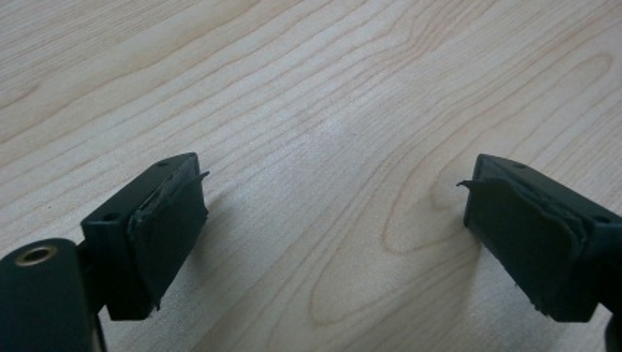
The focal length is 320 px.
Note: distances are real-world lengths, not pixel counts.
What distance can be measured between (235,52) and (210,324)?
105 millimetres

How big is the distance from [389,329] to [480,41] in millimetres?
125

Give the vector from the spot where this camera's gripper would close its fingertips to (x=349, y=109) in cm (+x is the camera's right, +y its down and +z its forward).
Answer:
(0.5, -2.8, 1.4)

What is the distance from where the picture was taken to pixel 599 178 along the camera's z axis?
11.6 cm

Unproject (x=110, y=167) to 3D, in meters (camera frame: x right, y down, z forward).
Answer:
(-0.072, -0.003, 0.114)

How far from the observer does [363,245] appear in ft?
0.346

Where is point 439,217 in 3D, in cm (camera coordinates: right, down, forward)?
(4.4, 1.4, 10.9)

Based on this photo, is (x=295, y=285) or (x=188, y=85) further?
(x=188, y=85)

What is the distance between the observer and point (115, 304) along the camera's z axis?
0.066 metres

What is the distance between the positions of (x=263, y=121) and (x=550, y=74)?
122 mm

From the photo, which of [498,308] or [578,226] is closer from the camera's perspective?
[578,226]

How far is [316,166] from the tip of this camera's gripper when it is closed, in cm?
1.1

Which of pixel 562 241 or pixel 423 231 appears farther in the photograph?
pixel 423 231

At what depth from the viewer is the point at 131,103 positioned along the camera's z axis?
0.124 meters

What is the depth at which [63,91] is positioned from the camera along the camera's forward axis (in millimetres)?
125

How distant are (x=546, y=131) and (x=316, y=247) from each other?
0.330ft

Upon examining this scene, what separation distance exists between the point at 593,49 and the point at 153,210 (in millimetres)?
184

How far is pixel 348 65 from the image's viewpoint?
133 mm

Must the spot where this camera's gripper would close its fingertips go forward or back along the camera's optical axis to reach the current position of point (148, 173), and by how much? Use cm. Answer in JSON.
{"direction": "back", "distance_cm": 3.2}

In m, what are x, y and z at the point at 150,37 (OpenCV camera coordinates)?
(-0.069, -0.060, 0.136)

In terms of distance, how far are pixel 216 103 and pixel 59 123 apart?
5.9 centimetres

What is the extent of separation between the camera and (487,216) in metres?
0.088

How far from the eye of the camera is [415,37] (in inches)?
5.51

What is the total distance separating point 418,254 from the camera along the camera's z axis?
0.344 feet

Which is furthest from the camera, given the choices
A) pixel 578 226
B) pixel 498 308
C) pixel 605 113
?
pixel 605 113

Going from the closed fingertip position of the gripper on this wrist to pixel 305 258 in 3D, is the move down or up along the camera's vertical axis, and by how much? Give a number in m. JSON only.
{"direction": "down", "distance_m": 0.025}

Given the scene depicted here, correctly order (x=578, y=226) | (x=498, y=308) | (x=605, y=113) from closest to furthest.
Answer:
(x=578, y=226)
(x=498, y=308)
(x=605, y=113)
